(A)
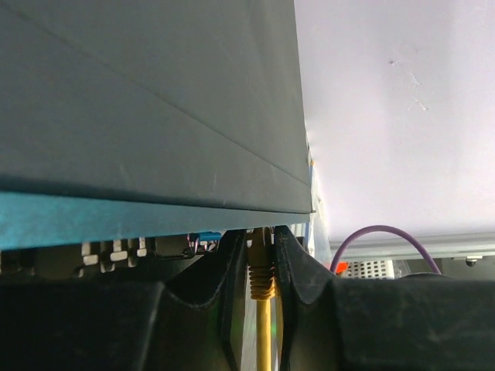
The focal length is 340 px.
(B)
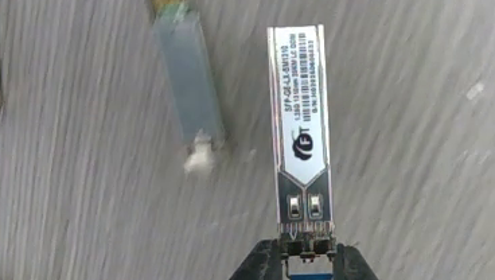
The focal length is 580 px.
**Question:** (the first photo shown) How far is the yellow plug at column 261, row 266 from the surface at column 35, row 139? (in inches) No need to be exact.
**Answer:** The estimated distance from the surface at column 35, row 139 to the yellow plug at column 261, row 266 is 4 in.

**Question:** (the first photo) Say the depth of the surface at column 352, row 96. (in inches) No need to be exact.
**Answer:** Looking through the camera, the surface at column 352, row 96 is about 18 in away.

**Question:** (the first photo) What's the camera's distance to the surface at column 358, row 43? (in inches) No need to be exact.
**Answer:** The z-distance from the camera to the surface at column 358, row 43 is 16 in.

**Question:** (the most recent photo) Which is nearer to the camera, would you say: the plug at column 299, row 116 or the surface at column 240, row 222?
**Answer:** In the depth comparison of the plug at column 299, row 116 and the surface at column 240, row 222, the closer one is the plug at column 299, row 116.

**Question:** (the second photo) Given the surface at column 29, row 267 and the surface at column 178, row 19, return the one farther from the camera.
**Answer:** Comparing how far the surface at column 29, row 267 and the surface at column 178, row 19 are from the camera, the farther is the surface at column 29, row 267.

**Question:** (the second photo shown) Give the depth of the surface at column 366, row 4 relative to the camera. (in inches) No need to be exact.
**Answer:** The surface at column 366, row 4 lies at roughly 6 in from the camera.

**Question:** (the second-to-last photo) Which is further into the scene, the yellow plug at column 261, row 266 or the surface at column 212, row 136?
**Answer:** Of the yellow plug at column 261, row 266 and the surface at column 212, row 136, the one with the larger depth is the yellow plug at column 261, row 266.

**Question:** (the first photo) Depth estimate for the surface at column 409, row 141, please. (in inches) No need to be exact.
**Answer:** In camera coordinates, the surface at column 409, row 141 has a depth of 19 in.

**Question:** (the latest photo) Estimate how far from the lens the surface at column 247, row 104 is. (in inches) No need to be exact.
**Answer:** Along the camera's viewing axis, the surface at column 247, row 104 is 7 in out.

